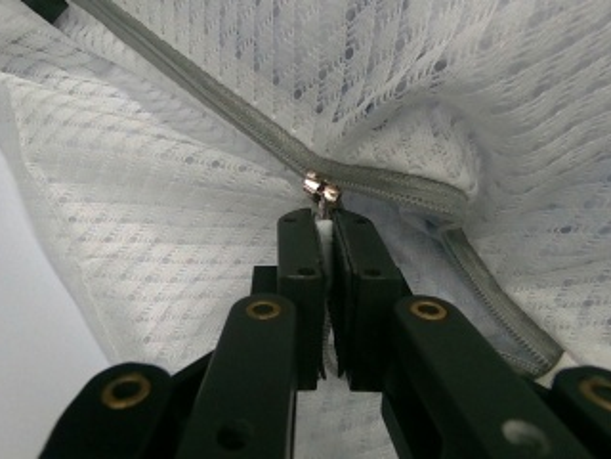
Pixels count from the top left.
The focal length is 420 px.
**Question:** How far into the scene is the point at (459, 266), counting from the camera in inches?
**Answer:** Close to 4.3 inches.

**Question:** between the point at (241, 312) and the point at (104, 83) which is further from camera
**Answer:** Probably the point at (104, 83).

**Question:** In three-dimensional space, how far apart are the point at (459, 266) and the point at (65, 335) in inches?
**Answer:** It's about 4.8 inches.

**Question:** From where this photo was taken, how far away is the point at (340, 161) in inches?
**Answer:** 4.2 inches or so.

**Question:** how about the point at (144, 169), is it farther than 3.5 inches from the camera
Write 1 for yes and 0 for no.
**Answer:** 1

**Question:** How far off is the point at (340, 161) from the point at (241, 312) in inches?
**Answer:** Close to 2.1 inches.

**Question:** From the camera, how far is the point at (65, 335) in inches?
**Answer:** Close to 5.2 inches.

